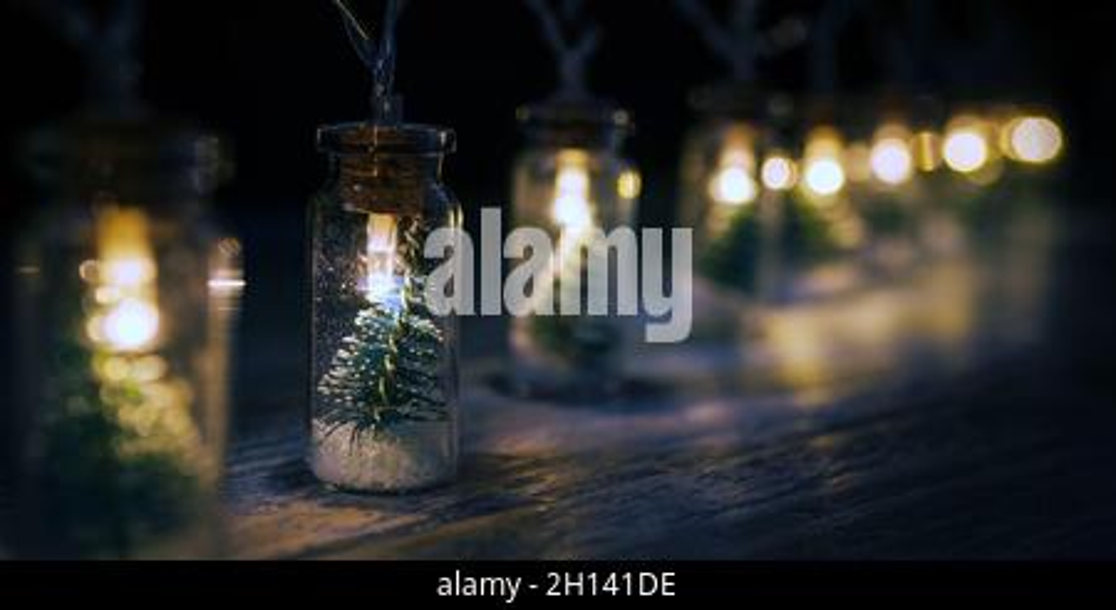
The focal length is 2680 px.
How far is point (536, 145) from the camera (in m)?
0.431
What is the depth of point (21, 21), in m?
0.538
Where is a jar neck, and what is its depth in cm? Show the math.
Location: (388, 169)
Edges: (331, 167), (440, 169)
Size in the image = √((440 - 331)² + (169 - 167)²) = 109 px
Real size ≈ 1.5 cm
Distance = focal length × real size / size in the image = 2680 × 1.5 / 109 = 36.9 cm
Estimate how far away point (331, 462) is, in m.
0.361
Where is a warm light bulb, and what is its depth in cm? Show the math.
Location: (380, 259)
Edges: (380, 214), (380, 301)
Size in the image = 301 - 214 = 87 px
Real size ≈ 1.2 cm
Distance = focal length × real size / size in the image = 2680 × 1.2 / 87 = 37.0 cm
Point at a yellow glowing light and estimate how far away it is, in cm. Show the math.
Location: (571, 194)
Edges: (571, 154), (574, 231)
Size in the image = √((574 - 571)² + (231 - 154)²) = 77 px
Real size ≈ 1.2 cm
Distance = focal length × real size / size in the image = 2680 × 1.2 / 77 = 41.8 cm
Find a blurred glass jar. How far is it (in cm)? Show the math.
Location: (125, 343)
Edges: (120, 556), (130, 120)
Size in the image = √((130 - 120)² + (556 - 120)²) = 436 px
Real size ≈ 5.5 cm
Distance = focal length × real size / size in the image = 2680 × 5.5 / 436 = 33.8 cm
